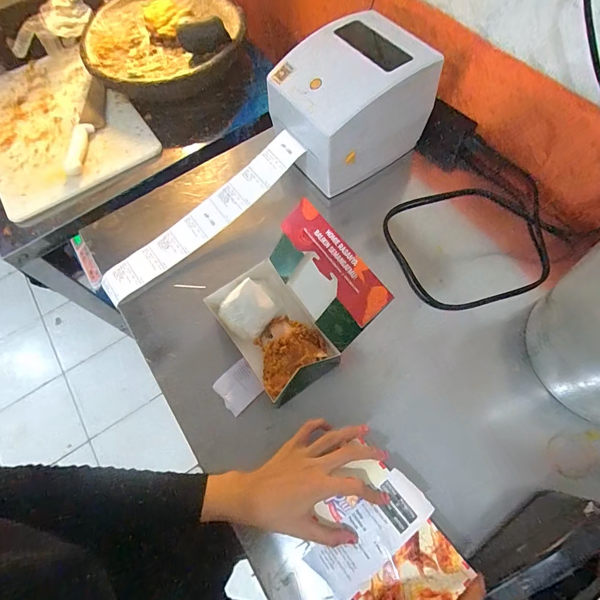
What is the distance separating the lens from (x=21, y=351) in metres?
1.483

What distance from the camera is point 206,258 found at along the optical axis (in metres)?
0.578

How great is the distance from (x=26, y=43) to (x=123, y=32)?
24.0 cm

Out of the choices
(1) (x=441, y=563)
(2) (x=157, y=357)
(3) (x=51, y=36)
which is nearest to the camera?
(1) (x=441, y=563)

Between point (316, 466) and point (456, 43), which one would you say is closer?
point (316, 466)

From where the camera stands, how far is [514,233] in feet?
2.287

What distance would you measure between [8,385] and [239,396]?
1.472 metres

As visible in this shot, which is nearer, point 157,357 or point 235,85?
point 157,357

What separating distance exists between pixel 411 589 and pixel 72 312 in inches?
60.81

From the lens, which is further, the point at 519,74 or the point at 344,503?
the point at 519,74

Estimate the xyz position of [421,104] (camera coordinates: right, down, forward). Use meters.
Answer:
(0.192, -0.308, 0.554)

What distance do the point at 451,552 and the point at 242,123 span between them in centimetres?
74.8

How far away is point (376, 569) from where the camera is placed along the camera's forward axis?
354 millimetres

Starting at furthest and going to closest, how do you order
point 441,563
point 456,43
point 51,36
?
1. point 51,36
2. point 456,43
3. point 441,563

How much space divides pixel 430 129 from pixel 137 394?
132.0 cm

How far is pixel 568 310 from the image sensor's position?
1.376 feet

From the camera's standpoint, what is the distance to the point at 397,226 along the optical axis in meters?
0.789

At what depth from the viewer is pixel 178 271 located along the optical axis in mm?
569

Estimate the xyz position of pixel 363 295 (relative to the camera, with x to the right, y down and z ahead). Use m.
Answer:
(0.073, -0.005, 0.404)

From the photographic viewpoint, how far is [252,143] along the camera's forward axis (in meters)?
0.683

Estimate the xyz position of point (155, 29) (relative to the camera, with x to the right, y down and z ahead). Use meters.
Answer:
(-0.304, -0.569, 0.741)

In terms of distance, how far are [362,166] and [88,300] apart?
61.8cm

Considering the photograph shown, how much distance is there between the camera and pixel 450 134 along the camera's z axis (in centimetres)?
62.5
